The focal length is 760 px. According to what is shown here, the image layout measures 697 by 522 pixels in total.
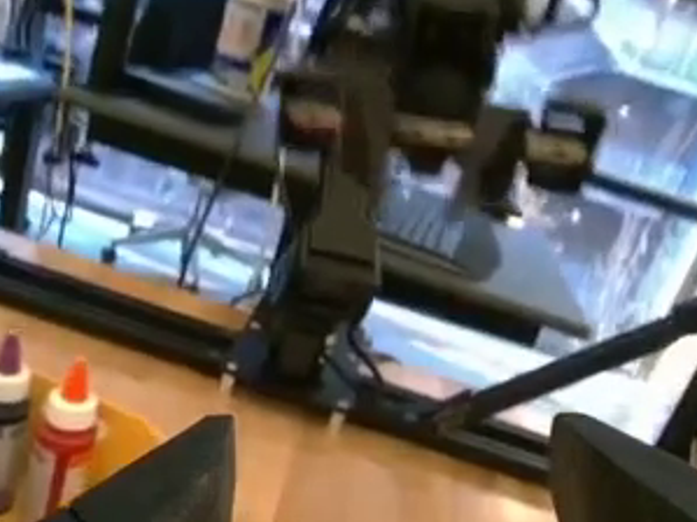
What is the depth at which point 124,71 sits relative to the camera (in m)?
1.093

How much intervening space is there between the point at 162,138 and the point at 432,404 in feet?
1.769

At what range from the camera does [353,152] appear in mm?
440

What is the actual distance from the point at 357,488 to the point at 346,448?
59 mm

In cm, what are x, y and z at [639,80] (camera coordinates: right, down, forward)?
(130.0, -80.4, 351.7)

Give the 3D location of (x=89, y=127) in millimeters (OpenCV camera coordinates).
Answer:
(-358, -184, 1034)

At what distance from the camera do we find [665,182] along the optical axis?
365.9 centimetres

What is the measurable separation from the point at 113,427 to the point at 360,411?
0.962 ft

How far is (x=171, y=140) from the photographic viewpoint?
3.333ft

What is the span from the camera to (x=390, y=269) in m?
1.012

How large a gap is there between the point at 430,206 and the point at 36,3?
2303 mm

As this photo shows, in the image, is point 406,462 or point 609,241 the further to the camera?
point 609,241

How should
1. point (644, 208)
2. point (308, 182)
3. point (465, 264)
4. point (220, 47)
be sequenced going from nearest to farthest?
1. point (308, 182)
2. point (465, 264)
3. point (220, 47)
4. point (644, 208)

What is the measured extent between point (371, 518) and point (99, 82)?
76.8 centimetres

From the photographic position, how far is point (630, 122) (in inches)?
141.09

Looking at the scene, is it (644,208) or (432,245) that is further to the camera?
(644,208)

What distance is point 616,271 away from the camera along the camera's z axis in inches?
148.44

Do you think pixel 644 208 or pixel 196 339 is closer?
pixel 196 339

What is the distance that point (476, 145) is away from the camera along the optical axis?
1.369 feet

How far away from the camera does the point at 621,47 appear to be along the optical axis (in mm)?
3476

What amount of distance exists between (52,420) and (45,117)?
2.046 meters

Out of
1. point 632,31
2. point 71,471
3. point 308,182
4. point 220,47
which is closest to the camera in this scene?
point 71,471

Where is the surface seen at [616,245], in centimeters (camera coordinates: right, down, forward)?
(129.3, -6.8, 375.0)
